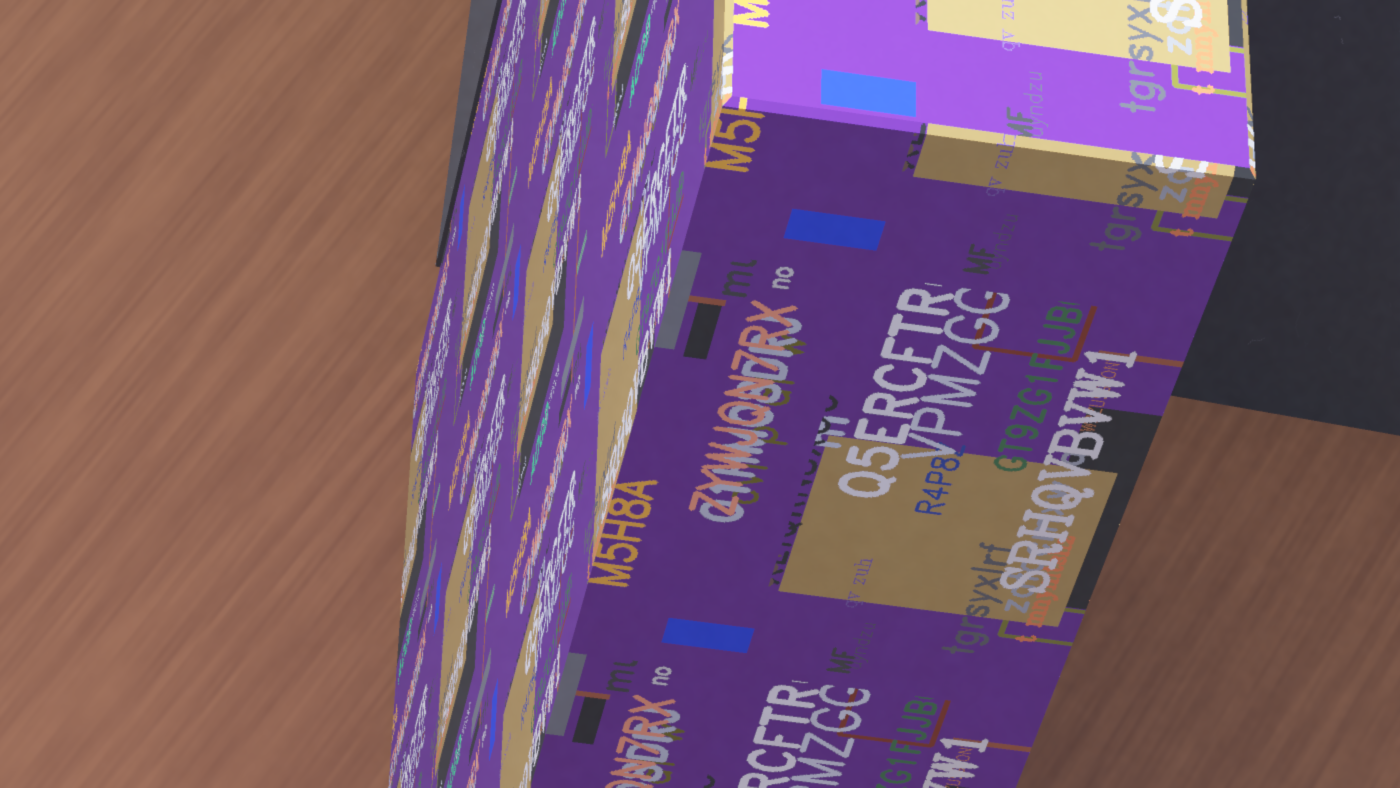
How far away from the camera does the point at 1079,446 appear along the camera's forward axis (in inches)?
25.07

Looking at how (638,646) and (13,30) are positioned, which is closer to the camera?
(638,646)

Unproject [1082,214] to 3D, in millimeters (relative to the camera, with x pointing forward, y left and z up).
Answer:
(607, -40, 19)

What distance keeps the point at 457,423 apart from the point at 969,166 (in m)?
0.26

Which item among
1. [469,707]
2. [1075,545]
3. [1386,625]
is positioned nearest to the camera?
[1075,545]

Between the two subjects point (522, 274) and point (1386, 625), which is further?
point (1386, 625)

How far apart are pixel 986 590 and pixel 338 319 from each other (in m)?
0.30

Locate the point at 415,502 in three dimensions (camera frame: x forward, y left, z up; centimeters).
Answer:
(90.3, 4.4, -1.7)

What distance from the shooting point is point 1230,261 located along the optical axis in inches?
36.81

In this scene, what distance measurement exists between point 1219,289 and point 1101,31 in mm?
334

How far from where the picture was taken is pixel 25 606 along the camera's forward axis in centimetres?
89.3

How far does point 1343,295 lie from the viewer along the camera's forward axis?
3.082ft

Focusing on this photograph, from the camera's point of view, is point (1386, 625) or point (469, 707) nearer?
point (469, 707)

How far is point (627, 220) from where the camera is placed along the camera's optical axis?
2.185ft

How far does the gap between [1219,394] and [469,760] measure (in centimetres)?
23.2

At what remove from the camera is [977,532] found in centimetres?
64.9

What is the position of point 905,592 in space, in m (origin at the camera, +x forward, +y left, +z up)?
(0.658, -0.023, -0.022)

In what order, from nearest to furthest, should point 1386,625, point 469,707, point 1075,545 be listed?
point 1075,545, point 469,707, point 1386,625

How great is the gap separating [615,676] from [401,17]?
328mm

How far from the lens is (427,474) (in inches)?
34.97

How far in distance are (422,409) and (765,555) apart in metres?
0.27

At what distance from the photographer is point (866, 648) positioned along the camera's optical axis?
0.67 m

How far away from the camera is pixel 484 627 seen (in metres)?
0.77
